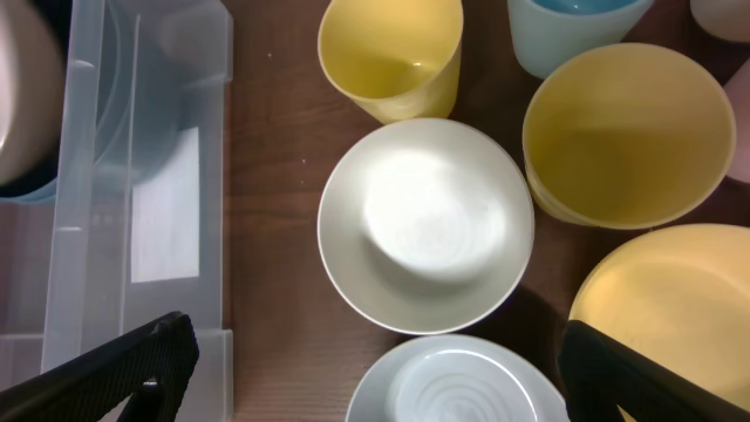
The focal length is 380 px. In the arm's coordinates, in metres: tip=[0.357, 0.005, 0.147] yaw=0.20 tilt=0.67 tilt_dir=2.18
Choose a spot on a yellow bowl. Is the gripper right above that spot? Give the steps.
Yellow bowl: at (662, 298)
Going straight down, the gripper lands at: (439, 309)
Gap right in the image ≈ 0.119 m
Gap up in the image ≈ 0.008 m
Image right, in the arm's axes = (cos(yaw), sin(yaw)) = (cos(0.20), sin(0.20)) = (0.980, 0.199)
Image up, in the arm's axes = (-sin(yaw), cos(yaw)) = (-0.199, 0.980)
Move = gap right × image right + gap up × image up = 0.119 × (0.980, 0.199) + 0.008 × (-0.199, 0.980) = (0.115, 0.032) m
Target = tip + move = (0.357, 0.005) + (0.115, 0.032) = (0.472, 0.037) m
Distance to move = √(0.115² + 0.032²) = 0.119 m
Lined up (within 0.02 m)? 0.119 ≥ 0.02, so no
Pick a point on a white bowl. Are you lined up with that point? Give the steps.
White bowl: at (425, 215)
Going straight down, the gripper lands at: (439, 309)
Gap right in the image ≈ -0.011 m
Gap up in the image ≈ 0.058 m
Image right, in the arm's axes = (cos(yaw), sin(yaw)) = (cos(0.20), sin(0.20)) = (0.980, 0.199)
Image up, in the arm's axes = (-sin(yaw), cos(yaw)) = (-0.199, 0.980)
Move = gap right × image right + gap up × image up = -0.011 × (0.980, 0.199) + 0.058 × (-0.199, 0.980) = (-0.022, 0.055) m
Target = tip + move = (0.357, 0.005) + (-0.022, 0.055) = (0.335, 0.060) m
Distance to move = √((-0.022)² + 0.055²) = 0.059 m
Lined up (within 0.02 m)? 0.059 ≥ 0.02, so no
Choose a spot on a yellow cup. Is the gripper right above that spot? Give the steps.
Yellow cup: at (389, 40)
Going straight down, the gripper lands at: (439, 309)
Gap right in the image ≈ -0.026 m
Gap up in the image ≈ 0.167 m
Image right, in the arm's axes = (cos(yaw), sin(yaw)) = (cos(0.20), sin(0.20)) = (0.980, 0.199)
Image up, in the arm's axes = (-sin(yaw), cos(yaw)) = (-0.199, 0.980)
Move = gap right × image right + gap up × image up = -0.026 × (0.980, 0.199) + 0.167 × (-0.199, 0.980) = (-0.059, 0.158) m
Target = tip + move = (0.357, 0.005) + (-0.059, 0.158) = (0.298, 0.163) m
Distance to move = √((-0.059)² + 0.158²) = 0.169 m
Lined up (within 0.02 m)? 0.169 ≥ 0.02, so no
